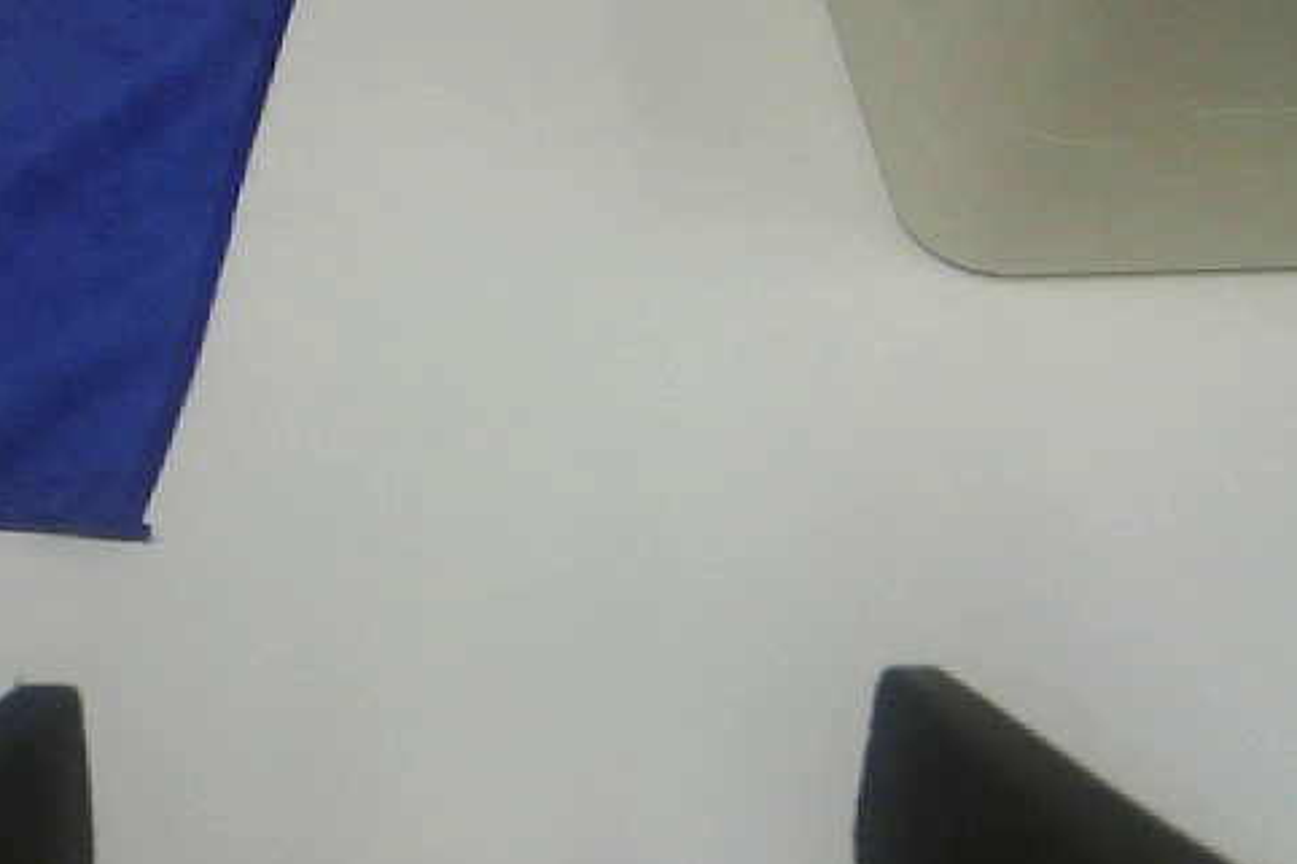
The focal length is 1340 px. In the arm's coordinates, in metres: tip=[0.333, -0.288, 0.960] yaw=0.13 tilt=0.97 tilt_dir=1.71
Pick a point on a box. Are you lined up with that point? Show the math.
Box: pixel (1088, 41)
Where the gripper would land if it went straight down: below the image
Offset right in the image ≈ 0.160 m
Offset up in the image ≈ 0.229 m
Image right, in the arm's axes = (cos(yaw), sin(yaw)) = (cos(0.13), sin(0.13)) = (0.992, 0.130)
Image up, in the arm's axes = (-sin(yaw), cos(yaw)) = (-0.130, 0.992)
Move = offset right × image right + offset up × image up = 0.160 × (0.992, 0.130) + 0.229 × (-0.130, 0.992) = (0.129, 0.248) m
Target = tip + move = (0.333, -0.288) + (0.129, 0.248) = (0.462, -0.040) m
Distance to move = √(0.129² + 0.248²) = 0.280 m
Lined up (within 0.02 m)? 0.280 ≥ 0.02, so no
